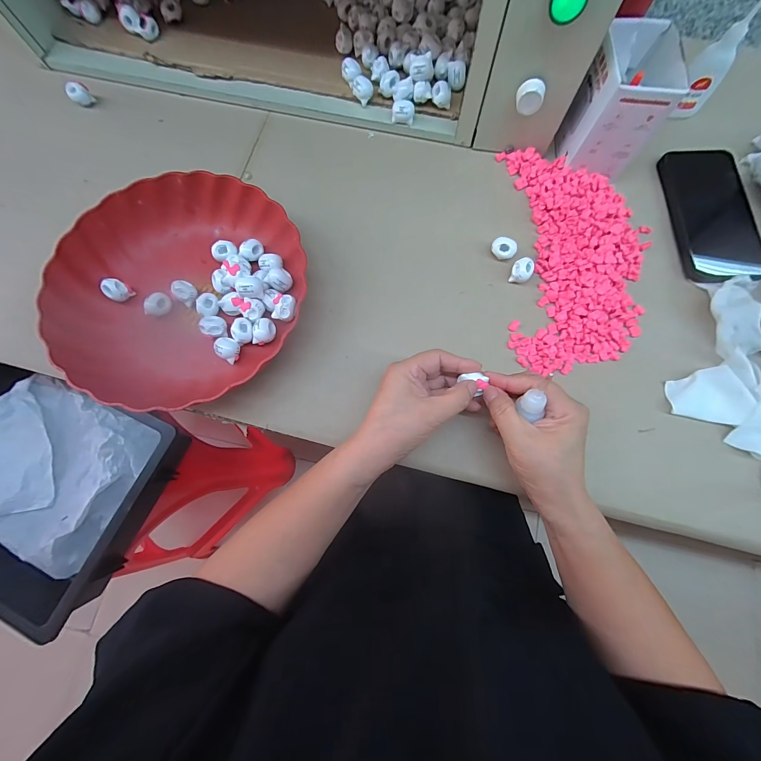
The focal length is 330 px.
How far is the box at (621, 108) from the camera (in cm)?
34.3
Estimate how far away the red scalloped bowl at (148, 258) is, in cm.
32.7
